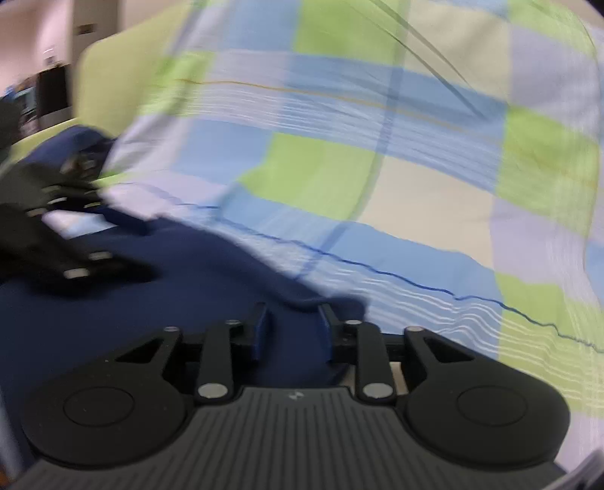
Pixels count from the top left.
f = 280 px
Input: Tell me the distance from the viewpoint to pixel column 260, row 434. Measure in cm.
Output: 4.3 centimeters
Input: Tell me the distance from the viewpoint to pixel column 254, row 35. Measure in cm.
Output: 40.3 centimeters
Input: Tell me the distance from the viewpoint to pixel column 392, row 189. Measure in cm.
Output: 35.2 centimeters
